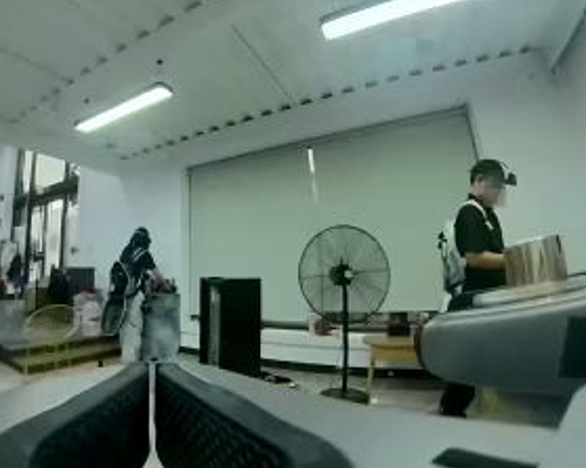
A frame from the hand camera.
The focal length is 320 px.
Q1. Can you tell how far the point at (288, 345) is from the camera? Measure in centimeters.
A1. 343.8 centimeters.

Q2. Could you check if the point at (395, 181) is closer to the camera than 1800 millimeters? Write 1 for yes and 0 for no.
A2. 0

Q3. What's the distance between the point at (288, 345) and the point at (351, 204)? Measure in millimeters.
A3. 1625 millimeters.

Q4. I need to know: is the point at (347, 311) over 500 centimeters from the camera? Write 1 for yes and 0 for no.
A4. 0

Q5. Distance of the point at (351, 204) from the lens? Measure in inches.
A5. 143.0 inches.

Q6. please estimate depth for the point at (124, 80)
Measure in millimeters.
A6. 2315 millimeters.

